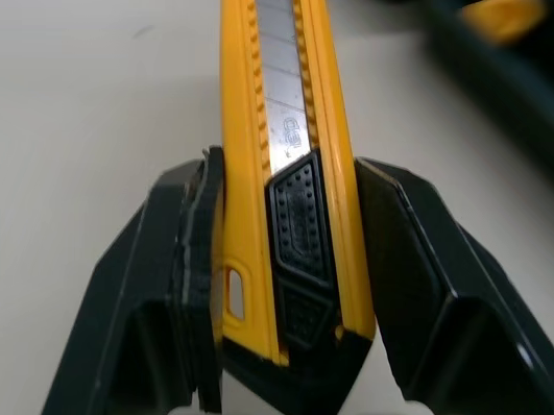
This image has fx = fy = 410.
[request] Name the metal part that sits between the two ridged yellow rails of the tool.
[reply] Blade
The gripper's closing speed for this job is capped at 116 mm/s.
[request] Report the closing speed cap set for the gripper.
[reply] The closing speed is capped at 116 mm/s.
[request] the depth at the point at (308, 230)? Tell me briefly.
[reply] Maybe 8.7 centimeters.
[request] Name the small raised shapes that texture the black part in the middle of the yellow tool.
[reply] Dots
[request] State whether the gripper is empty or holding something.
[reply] The gripper is holding something between its fingers.
